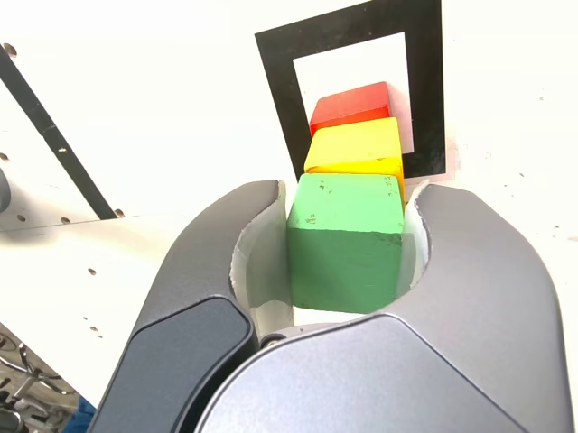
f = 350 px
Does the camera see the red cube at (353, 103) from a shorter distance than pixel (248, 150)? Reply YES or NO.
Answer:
YES.
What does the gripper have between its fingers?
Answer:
A green block.
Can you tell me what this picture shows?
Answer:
A grey gripper is positioned around a green block, with a yellow block and a red block lined up beyond it on a white surface marked with black lines.
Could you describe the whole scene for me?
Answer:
The view looks past a grey gripper onto a white surface with small holes and black markings, including a thick black square outline. Green, yellow and red blocks sit in a row, with the green one between the gripper's fingers and the red one farthest away. In the bottom left corner, beyond the edge of the surface, there is some metallic clutter and a bit of blue.
